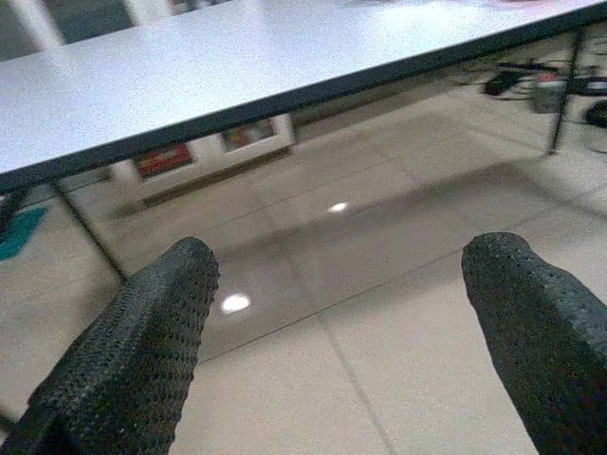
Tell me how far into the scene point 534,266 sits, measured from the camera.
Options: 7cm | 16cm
7cm
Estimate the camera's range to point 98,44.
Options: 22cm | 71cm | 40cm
71cm
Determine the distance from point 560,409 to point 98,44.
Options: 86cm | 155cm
86cm
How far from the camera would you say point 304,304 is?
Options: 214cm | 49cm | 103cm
103cm
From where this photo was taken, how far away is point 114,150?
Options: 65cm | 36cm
36cm
